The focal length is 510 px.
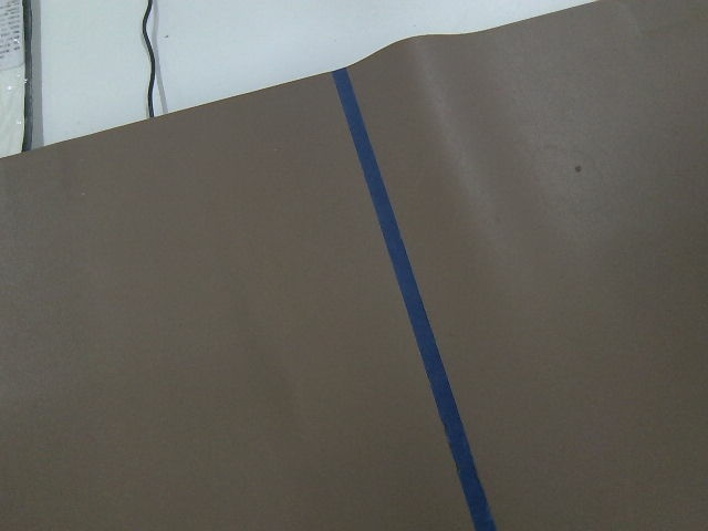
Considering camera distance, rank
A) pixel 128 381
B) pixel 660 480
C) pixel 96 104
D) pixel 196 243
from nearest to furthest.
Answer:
pixel 660 480
pixel 128 381
pixel 196 243
pixel 96 104

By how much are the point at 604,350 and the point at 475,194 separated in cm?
11.5

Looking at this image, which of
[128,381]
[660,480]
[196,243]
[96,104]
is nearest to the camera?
[660,480]

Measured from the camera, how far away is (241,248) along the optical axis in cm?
31.6

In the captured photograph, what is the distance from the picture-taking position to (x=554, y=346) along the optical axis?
285mm

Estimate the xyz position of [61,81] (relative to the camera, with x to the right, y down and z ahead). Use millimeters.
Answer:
(-268, -172, 469)

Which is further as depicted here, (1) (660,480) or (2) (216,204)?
(2) (216,204)

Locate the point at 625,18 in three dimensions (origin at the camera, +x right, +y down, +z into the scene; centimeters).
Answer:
(18.5, -17.1, 35.0)

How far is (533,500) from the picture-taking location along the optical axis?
262 mm

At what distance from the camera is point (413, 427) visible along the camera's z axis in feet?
0.910

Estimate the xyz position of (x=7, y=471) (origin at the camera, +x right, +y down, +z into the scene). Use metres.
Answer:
(-0.194, 0.113, 0.285)

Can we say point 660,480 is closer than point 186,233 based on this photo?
Yes

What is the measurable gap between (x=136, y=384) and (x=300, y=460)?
105mm

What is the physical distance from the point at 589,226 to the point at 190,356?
0.808 feet

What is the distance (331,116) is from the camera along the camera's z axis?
0.340 m

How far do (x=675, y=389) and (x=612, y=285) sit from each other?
0.063 meters

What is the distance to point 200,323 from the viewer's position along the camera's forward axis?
0.997 feet

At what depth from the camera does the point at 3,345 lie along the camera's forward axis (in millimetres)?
308

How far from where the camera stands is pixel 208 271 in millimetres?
313

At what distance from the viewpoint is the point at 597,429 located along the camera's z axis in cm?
27.1

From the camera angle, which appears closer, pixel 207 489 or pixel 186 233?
pixel 207 489

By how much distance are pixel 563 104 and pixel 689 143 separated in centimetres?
7.9

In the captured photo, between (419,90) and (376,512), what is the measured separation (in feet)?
0.842
